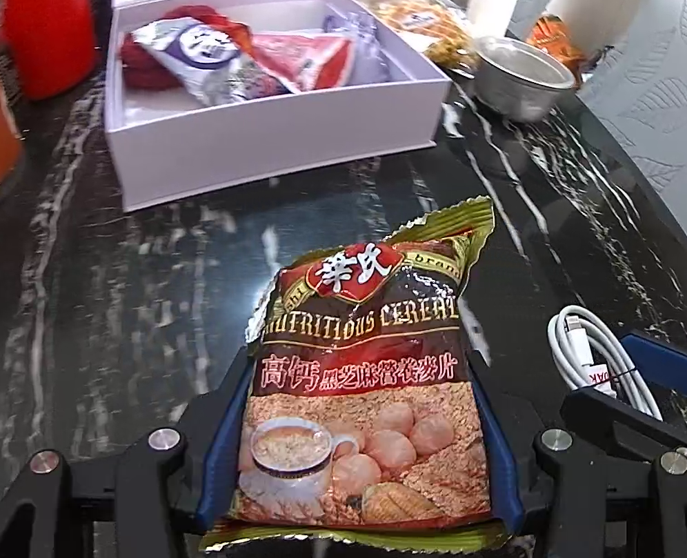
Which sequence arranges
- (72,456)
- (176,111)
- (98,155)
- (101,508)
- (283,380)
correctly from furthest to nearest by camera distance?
(176,111), (98,155), (72,456), (283,380), (101,508)

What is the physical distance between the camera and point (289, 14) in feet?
1.22

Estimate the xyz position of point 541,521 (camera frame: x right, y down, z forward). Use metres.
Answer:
(0.037, 0.046, 0.064)

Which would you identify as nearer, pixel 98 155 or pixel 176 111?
pixel 98 155

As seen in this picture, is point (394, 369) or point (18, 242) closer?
point (394, 369)

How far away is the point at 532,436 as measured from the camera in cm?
7.9

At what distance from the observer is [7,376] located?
0.16m

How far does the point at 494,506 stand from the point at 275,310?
0.225ft

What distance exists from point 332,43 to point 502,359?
25.9cm

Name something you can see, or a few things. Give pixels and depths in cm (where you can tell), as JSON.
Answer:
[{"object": "lavender box", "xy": [281, 138], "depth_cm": 24.3}, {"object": "white cable coil", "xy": [603, 345]}, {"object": "red canister", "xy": [43, 7], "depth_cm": 22.6}, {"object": "steel bowl", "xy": [523, 76]}, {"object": "cereal packet", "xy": [361, 394], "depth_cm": 9.1}, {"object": "black marbled worktop", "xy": [81, 304], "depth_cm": 19.4}]

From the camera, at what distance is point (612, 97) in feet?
1.82

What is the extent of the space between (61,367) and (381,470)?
6.74 inches

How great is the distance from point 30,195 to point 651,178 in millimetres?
734

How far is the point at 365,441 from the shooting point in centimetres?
8.8

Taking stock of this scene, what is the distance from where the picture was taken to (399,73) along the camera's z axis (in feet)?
1.01

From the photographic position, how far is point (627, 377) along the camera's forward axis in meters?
0.15

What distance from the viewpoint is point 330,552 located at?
0.15m

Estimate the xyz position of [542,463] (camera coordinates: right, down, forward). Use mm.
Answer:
(39, 38, 73)
